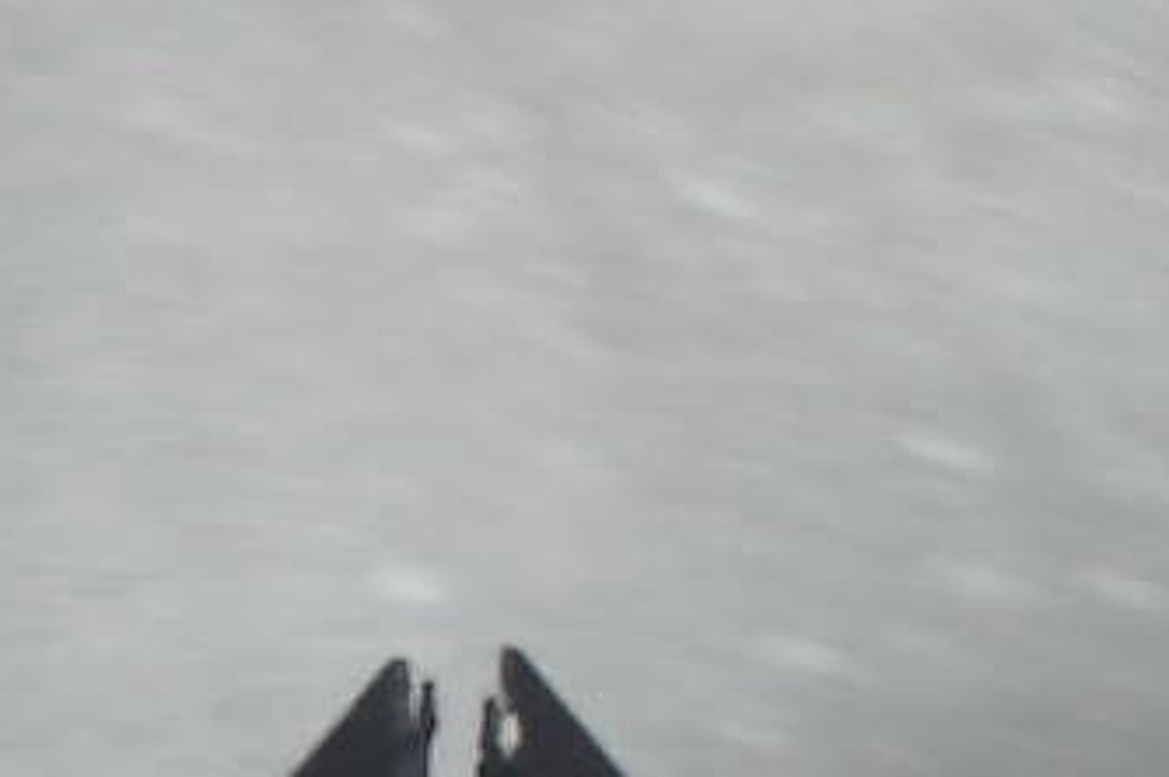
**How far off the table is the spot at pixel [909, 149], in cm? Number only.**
0

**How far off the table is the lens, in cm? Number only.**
26

